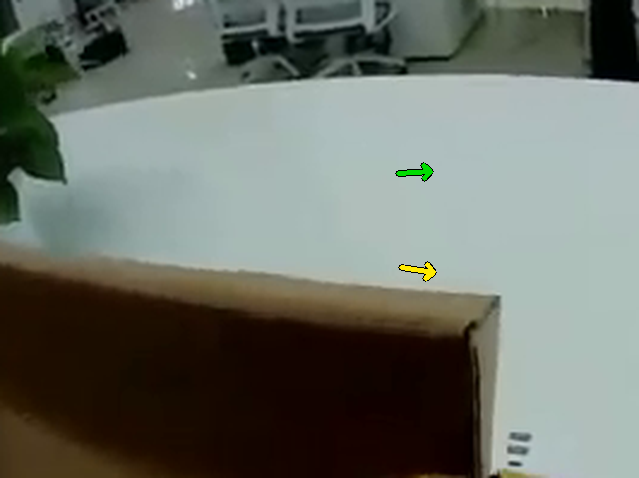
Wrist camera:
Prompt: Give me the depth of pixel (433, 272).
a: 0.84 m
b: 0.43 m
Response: b

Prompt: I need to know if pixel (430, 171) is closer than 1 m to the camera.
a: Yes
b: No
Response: a

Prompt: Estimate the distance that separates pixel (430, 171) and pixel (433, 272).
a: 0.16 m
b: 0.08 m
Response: a

